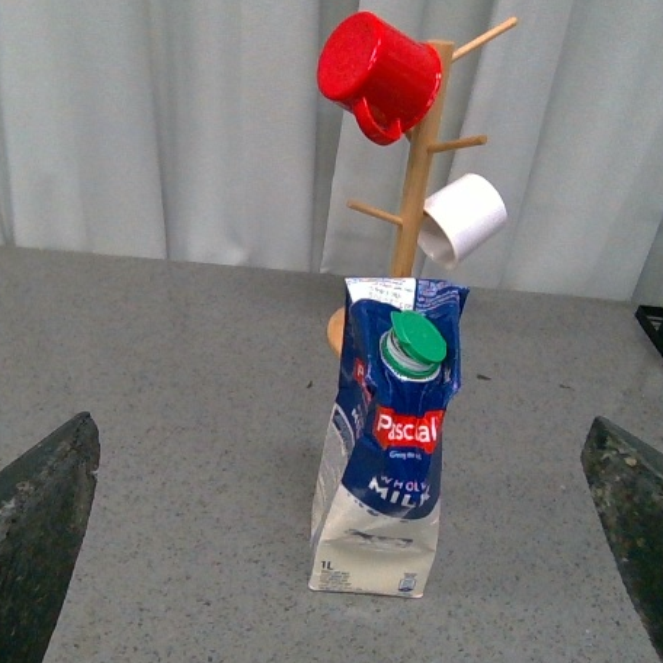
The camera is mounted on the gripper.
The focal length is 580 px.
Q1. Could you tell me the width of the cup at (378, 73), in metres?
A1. 0.092 meters

